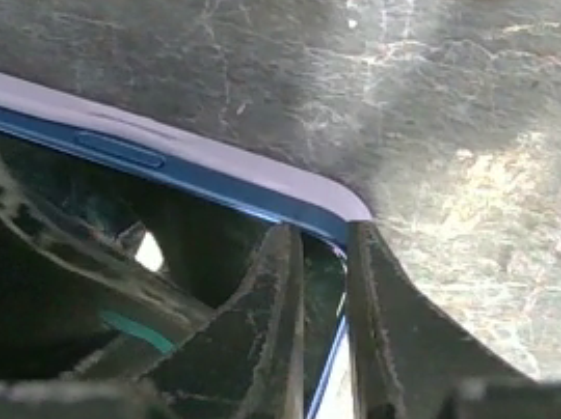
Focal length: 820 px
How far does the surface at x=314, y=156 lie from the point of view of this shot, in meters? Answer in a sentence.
The range from the camera to the surface at x=314, y=156 is 0.163 meters.
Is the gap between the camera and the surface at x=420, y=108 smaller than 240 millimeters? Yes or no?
yes
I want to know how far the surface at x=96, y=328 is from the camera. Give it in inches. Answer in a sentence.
The surface at x=96, y=328 appears at a camera distance of 4.9 inches.
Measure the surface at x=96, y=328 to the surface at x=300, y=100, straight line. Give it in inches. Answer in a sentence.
The real-world distance between the surface at x=96, y=328 and the surface at x=300, y=100 is approximately 2.3 inches.
